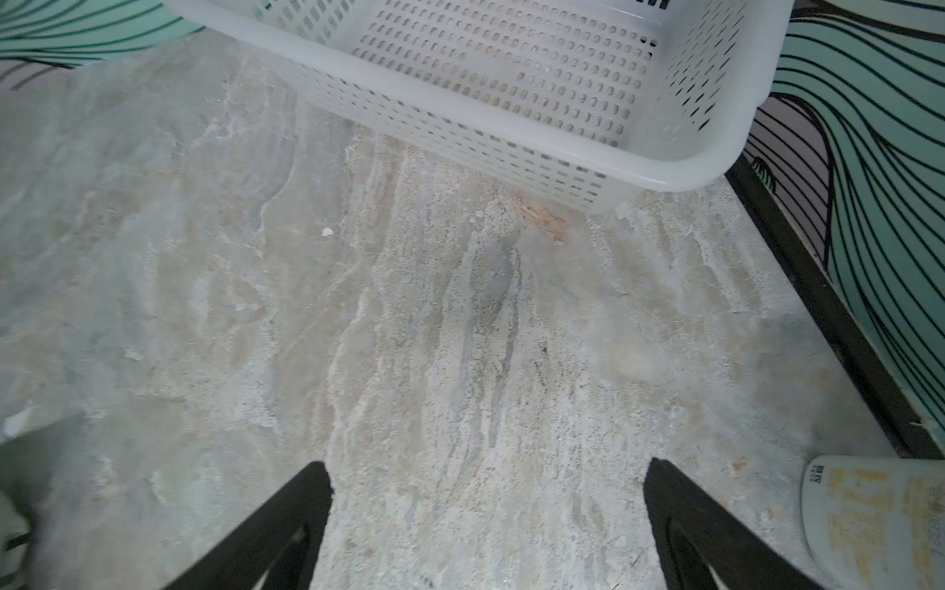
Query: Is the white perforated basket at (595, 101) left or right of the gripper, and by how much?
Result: right: 9.8 cm
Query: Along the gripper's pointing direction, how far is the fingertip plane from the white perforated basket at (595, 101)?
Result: approximately 25.7 cm
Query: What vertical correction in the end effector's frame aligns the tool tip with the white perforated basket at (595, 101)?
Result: up: 9.5 cm
